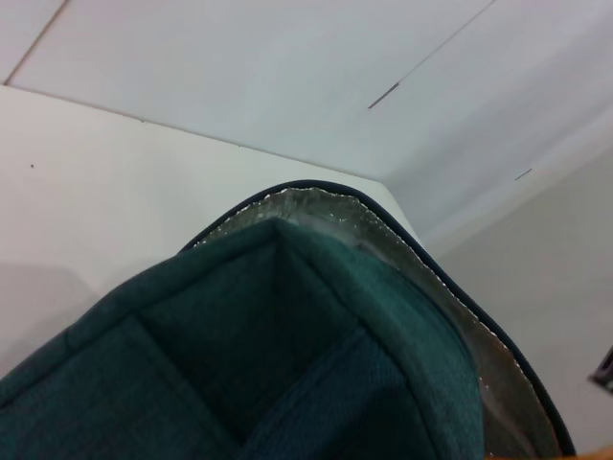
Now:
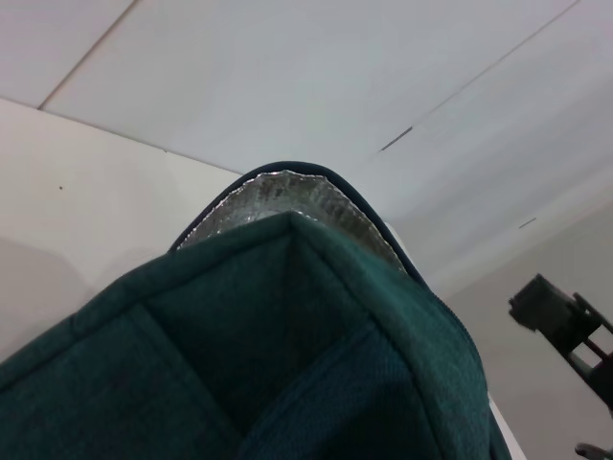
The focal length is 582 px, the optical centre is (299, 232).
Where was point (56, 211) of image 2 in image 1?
[29, 189]
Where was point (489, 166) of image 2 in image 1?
[483, 117]
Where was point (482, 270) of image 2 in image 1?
[481, 223]
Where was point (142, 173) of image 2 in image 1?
[120, 145]
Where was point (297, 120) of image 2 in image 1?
[279, 80]
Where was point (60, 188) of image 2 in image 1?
[33, 165]
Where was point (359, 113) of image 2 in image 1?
[343, 70]
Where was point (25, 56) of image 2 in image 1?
out of view
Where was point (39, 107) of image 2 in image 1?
[6, 82]
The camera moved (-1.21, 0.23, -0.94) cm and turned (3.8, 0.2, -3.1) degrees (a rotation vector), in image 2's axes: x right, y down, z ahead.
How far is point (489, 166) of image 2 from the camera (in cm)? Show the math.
In image 1: (483, 117)
Lens distortion: small
Corrected for the turn = (483, 117) rotated by (-3.8, -0.2, 3.1) degrees = (484, 167)
Parallax in x = 484 - 489 = -5 px, too small to triangulate
Depth by eye ≈ 87.8 cm
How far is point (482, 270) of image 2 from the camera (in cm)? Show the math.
In image 1: (481, 223)
Lens distortion: small
Corrected for the turn = (481, 223) rotated by (-3.8, -0.2, 3.1) degrees = (478, 271)
Parallax in x = 478 - 482 = -4 px, too small to triangulate
Depth by eye ≈ 152.1 cm
